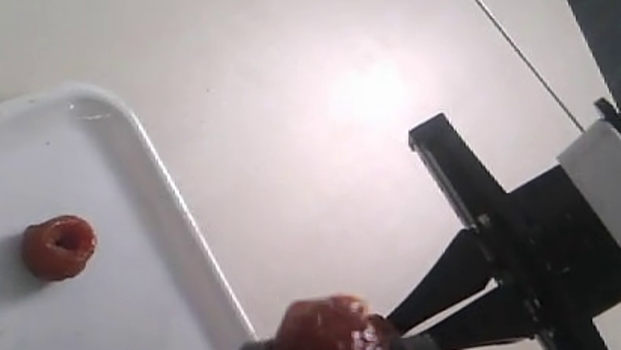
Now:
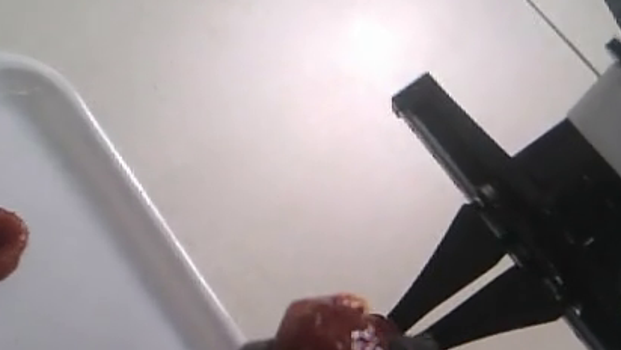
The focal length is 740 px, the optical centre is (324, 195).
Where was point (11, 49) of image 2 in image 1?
[86, 80]
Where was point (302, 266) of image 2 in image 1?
[317, 290]
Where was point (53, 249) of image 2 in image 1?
[111, 256]
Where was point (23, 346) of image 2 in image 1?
[82, 337]
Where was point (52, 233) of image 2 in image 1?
[110, 241]
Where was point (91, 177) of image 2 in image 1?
[145, 195]
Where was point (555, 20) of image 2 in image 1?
[554, 85]
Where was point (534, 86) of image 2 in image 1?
[532, 145]
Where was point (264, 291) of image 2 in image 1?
[284, 310]
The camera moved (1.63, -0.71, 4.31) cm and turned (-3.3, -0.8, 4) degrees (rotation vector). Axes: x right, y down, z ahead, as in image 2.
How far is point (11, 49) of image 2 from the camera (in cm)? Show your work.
Match in image 1: (86, 80)
Lens distortion: small
With the camera's turn undone = (86, 80) rotated by (3.3, 0.8, -4) degrees = (86, 53)
Shift in x = 86 - 11 = 75 px
Pixels from centre = 86 - 324 = -238 px
Depth = (focal length * move right - pixels from centre * move ahead) / shift = (740 * 1.63 - (-238) * 4.31) / 75 = (1206.2 - (-1025.78)) / 75 = 2231.98 / 75 = 29.8 cm
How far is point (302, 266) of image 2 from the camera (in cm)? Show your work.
Match in image 1: (317, 290)
Lens distortion: small
With the camera's turn undone = (317, 290) rotated by (3.3, 0.8, -4) degrees = (332, 247)
Shift in x = 332 - 302 = 30 px
Pixels from centre = 332 - 324 = 8 px
Depth = (focal length * move right - pixels from centre * move ahead) / shift = (740 * 1.63 - 8 * 4.31) / 30 = (1206.2 - 34.48) / 30 = 1171.72 / 30 = 39.1 cm
